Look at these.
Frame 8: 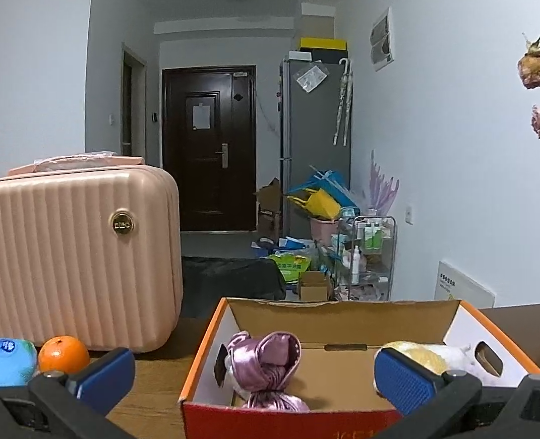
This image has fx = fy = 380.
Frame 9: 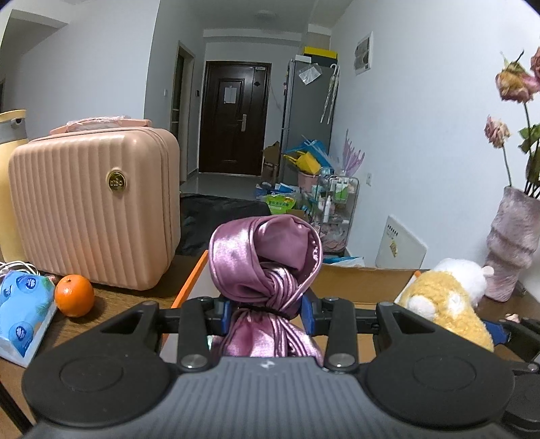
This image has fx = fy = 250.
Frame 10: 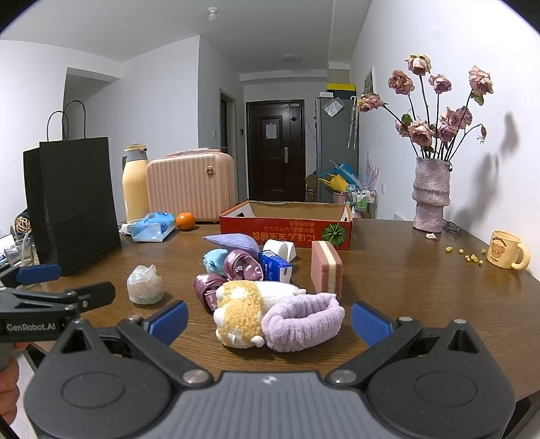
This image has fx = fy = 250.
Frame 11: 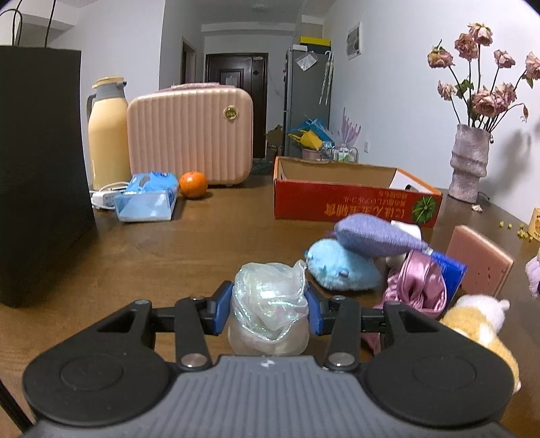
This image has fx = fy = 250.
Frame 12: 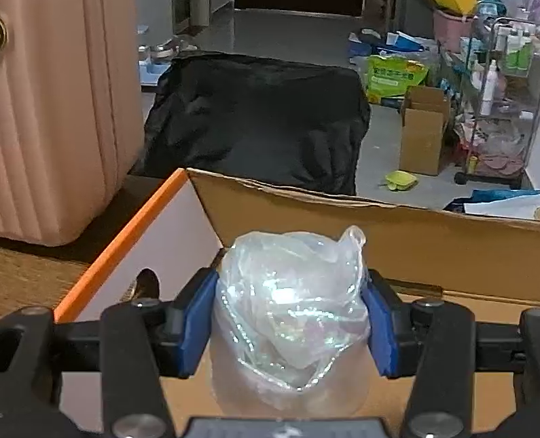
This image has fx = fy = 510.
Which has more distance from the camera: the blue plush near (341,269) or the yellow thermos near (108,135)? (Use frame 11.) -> The yellow thermos
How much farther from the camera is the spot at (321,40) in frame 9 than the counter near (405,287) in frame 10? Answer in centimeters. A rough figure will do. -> 234 cm
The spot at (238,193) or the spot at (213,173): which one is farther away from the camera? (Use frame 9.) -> The spot at (213,173)
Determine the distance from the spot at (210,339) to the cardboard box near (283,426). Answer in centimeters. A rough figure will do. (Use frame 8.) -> 14 cm
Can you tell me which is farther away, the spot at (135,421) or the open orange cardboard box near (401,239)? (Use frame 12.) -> The open orange cardboard box near (401,239)
